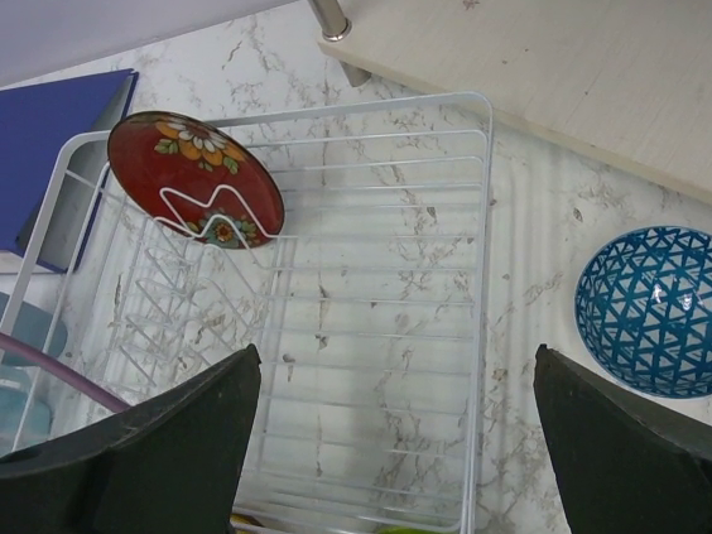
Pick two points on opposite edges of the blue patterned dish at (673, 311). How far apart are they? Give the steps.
True size ≈ 11.7 cm
Edge pixels: (674, 226), (674, 398)
Size in pixels = 398 - 226 = 172 px
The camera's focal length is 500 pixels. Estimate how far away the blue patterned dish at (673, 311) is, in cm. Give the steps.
Depth = focal length * true size / size in pixels = 500 * 11.7 / 172 = 34.0 cm
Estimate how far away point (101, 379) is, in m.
0.51
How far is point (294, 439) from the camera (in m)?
0.43
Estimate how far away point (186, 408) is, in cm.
9.9
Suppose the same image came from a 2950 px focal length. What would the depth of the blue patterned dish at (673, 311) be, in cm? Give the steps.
Depth = focal length * true size / size in pixels = 2950 * 11.7 / 172 = 200.7 cm
